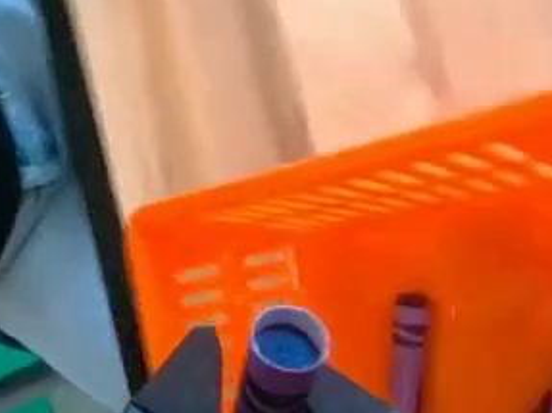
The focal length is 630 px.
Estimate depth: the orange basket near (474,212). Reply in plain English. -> Approximately 168 millimetres.
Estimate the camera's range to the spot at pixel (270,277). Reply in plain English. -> Roughly 189 millimetres from the viewpoint.
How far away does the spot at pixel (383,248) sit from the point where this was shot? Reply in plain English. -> Approximately 183 millimetres.
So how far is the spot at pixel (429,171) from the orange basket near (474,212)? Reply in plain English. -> About 42 millimetres apart.
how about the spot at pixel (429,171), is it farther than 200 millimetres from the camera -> Nope.
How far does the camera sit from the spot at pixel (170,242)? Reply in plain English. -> I'd say 163 millimetres.
